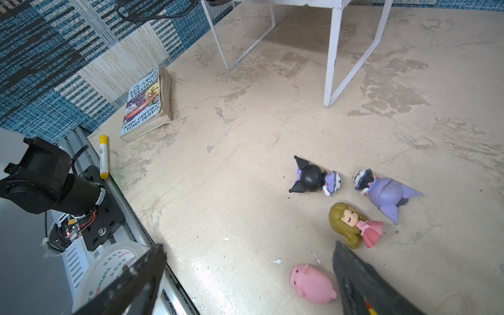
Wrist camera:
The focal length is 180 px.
the paperback book-the blond doll closer to camera: blond doll
Euclidean the paperback book at (144, 106)–the pink pig at (312, 283) (inches): 19
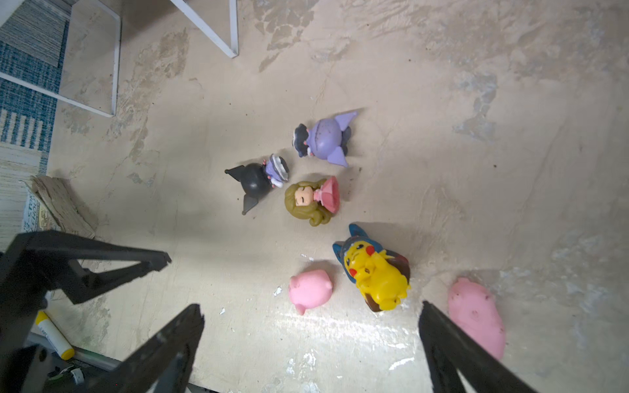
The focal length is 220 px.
Euclidean the pink pig at (310, 289)–the blond doll at (311, 200) (inches): 3
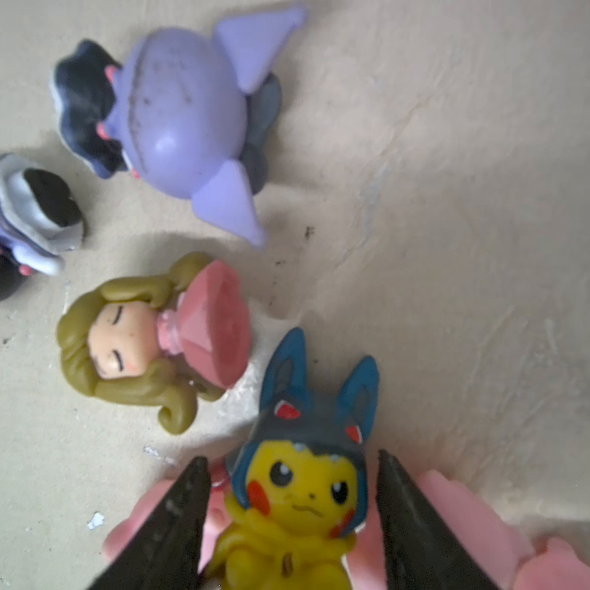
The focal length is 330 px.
Euclidean the blue hood at (304, 421)–the blond doll at (133, 338) (inches): 2
